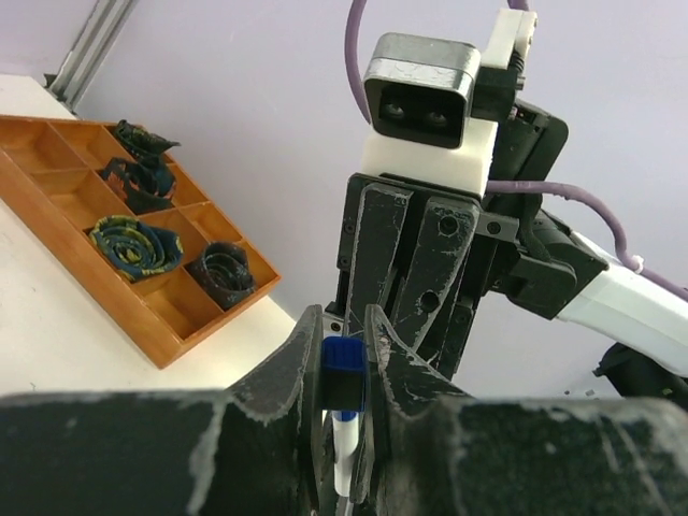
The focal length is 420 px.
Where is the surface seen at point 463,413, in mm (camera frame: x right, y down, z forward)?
(9, 12, 33)

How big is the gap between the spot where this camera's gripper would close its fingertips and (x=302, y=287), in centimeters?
62.9

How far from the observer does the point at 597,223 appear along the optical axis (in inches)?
25.20

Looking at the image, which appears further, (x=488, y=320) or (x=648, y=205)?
(x=488, y=320)

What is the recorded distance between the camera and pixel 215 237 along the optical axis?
0.682 meters

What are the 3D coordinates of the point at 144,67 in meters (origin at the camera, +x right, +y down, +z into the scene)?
(-0.339, -0.313, 0.683)

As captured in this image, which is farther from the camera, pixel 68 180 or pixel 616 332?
pixel 68 180

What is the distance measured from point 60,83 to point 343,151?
48.3 centimetres

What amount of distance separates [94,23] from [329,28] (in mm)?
373

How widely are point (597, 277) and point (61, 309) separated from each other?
19.38 inches

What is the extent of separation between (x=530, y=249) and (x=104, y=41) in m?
0.735

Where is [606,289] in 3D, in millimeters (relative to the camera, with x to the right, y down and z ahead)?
(187, 24, 303)

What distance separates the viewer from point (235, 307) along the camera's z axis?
1.804 feet

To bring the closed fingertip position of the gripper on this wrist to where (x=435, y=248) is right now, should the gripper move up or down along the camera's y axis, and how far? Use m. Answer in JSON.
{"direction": "up", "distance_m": 0.023}

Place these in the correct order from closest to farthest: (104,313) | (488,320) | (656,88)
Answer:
(104,313)
(656,88)
(488,320)

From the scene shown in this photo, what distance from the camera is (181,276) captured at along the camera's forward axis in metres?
0.528

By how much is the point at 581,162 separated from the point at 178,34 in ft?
2.135

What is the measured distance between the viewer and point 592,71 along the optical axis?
1.895ft

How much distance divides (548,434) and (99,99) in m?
0.862

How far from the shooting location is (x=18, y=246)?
43.8 centimetres

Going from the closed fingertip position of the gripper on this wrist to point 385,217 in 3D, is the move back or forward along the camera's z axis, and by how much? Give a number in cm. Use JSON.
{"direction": "forward", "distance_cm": 2.8}

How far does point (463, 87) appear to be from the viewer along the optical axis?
0.151m

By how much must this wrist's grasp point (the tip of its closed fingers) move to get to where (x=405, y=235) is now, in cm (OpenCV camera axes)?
(2.6, -2.8, 3.3)

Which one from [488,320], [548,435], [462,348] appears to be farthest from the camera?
[488,320]

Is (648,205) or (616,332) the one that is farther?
(648,205)

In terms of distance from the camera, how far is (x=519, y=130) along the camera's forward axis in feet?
0.751

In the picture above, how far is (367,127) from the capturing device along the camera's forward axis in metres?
0.662
